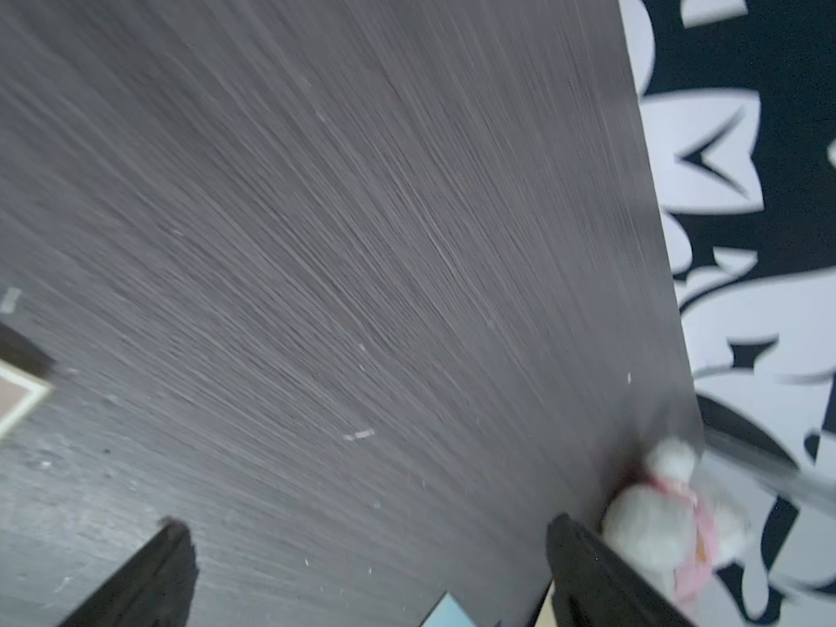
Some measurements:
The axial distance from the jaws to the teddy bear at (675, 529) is 20.5 cm.
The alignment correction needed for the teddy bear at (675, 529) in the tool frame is 29.7 cm right and 26.6 cm down.
